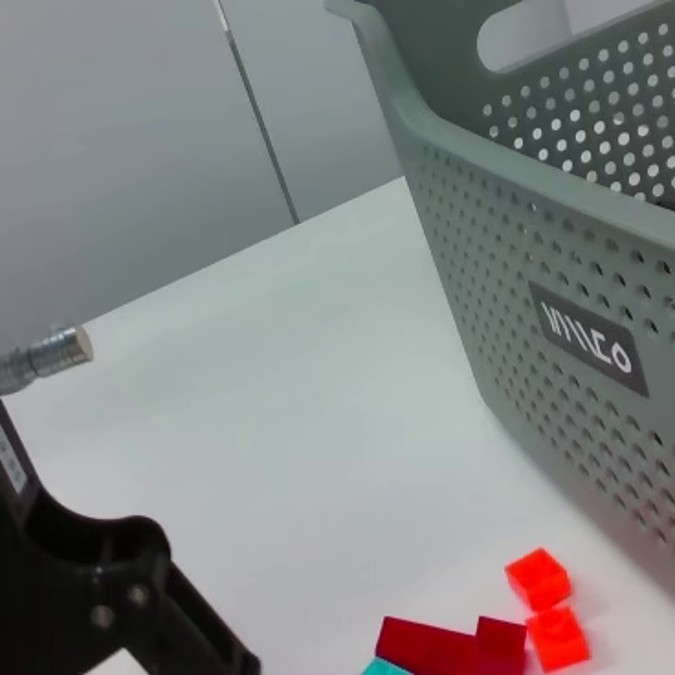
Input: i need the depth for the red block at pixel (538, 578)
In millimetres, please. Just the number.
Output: 377
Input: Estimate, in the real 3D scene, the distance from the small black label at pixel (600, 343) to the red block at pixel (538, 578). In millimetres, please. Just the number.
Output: 104
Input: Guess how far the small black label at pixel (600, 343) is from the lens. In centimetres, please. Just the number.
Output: 32
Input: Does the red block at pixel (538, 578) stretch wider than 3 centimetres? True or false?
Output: False
